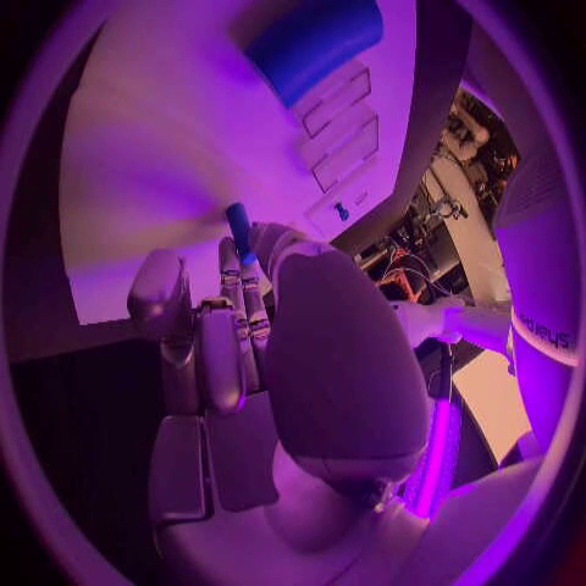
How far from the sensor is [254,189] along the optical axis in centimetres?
12.9

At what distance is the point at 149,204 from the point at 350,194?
22.9cm

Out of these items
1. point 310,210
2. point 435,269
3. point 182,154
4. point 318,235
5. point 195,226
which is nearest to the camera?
point 182,154

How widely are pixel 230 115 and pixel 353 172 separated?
0.157 metres

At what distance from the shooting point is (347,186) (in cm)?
18.2

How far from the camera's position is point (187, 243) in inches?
5.15

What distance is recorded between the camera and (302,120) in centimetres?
8.6

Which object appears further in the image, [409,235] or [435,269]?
[435,269]

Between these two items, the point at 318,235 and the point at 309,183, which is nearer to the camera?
the point at 309,183

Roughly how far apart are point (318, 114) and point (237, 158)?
60mm

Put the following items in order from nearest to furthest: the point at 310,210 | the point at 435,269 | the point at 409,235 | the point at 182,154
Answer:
the point at 182,154
the point at 310,210
the point at 409,235
the point at 435,269

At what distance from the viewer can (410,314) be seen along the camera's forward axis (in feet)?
1.168

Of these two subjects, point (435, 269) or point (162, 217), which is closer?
point (162, 217)

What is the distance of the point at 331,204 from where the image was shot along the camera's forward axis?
0.203m

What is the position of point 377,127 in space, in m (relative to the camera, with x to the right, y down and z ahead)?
(0.074, -0.110, 0.098)

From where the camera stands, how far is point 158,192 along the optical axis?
79mm

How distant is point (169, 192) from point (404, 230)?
786 millimetres

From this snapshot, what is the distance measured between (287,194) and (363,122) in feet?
0.296

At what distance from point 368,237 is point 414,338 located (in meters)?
0.296

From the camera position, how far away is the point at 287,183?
0.143 m

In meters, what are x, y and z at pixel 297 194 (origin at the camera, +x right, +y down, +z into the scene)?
(0.009, -0.084, 0.164)

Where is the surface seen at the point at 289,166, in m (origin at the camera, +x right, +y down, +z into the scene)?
(0.001, -0.087, 0.127)

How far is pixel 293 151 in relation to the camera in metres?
0.115
